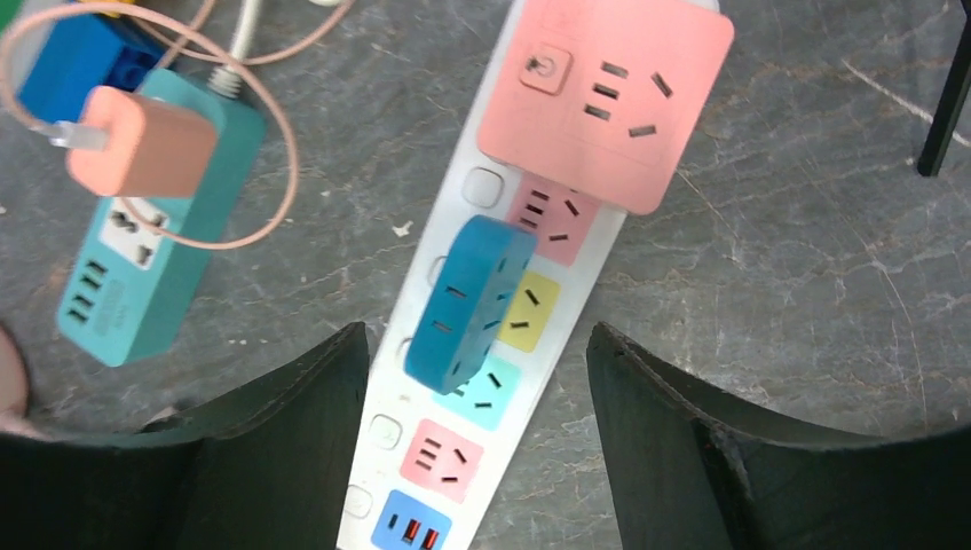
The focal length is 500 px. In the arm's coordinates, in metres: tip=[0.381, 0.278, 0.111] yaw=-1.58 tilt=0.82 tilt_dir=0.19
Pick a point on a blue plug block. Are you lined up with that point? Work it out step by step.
Blue plug block: at (470, 304)
Going straight down, the gripper lands at: (497, 314)
Gap right in the image ≈ -0.006 m
Gap up in the image ≈ 0.007 m
Image right, in the arm's axes = (cos(yaw), sin(yaw)) = (cos(-1.58), sin(-1.58)) = (-0.009, -1.000)
Image up, in the arm's axes = (-sin(yaw), cos(yaw)) = (1.000, -0.009)
Move = gap right × image right + gap up × image up = -0.006 × (-0.009, -1.000) + 0.007 × (1.000, -0.009) = (0.007, 0.006) m
Target = tip + move = (0.381, 0.278) + (0.007, 0.006) = (0.388, 0.284) m
Distance to move = √(0.007² + 0.006²) = 0.009 m
Lined up (within 0.02 m)? 0.009 < 0.02, so yes
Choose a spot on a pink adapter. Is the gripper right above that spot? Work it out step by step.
Pink adapter: at (607, 97)
Going straight down, the gripper lands at: (497, 314)
Gap right in the image ≈ 0.036 m
Gap up in the image ≈ 0.068 m
Image right, in the arm's axes = (cos(yaw), sin(yaw)) = (cos(-1.58), sin(-1.58)) = (-0.009, -1.000)
Image up, in the arm's axes = (-sin(yaw), cos(yaw)) = (1.000, -0.009)
Move = gap right × image right + gap up × image up = 0.036 × (-0.009, -1.000) + 0.068 × (1.000, -0.009) = (0.068, -0.037) m
Target = tip + move = (0.381, 0.278) + (0.068, -0.037) = (0.449, 0.241) m
Distance to move = √(0.068² + (-0.037)²) = 0.077 m
Lined up (within 0.02 m)? 0.077 ≥ 0.02, so no
